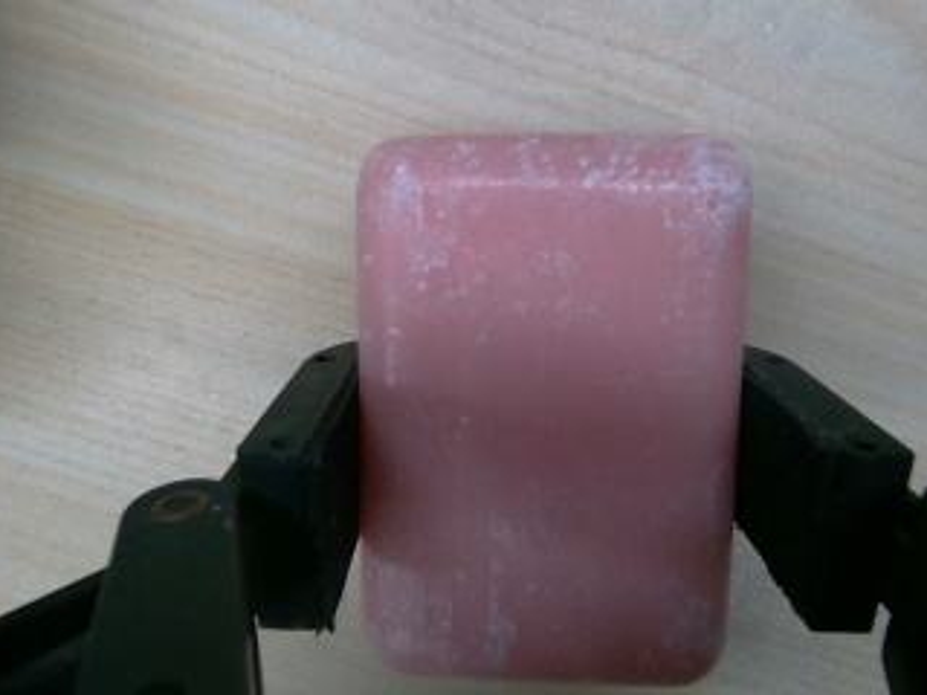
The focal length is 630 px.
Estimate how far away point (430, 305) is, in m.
0.075
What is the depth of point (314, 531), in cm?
6.9
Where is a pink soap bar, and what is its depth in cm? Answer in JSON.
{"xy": [551, 244], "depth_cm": 7.3}
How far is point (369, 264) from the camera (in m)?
0.076
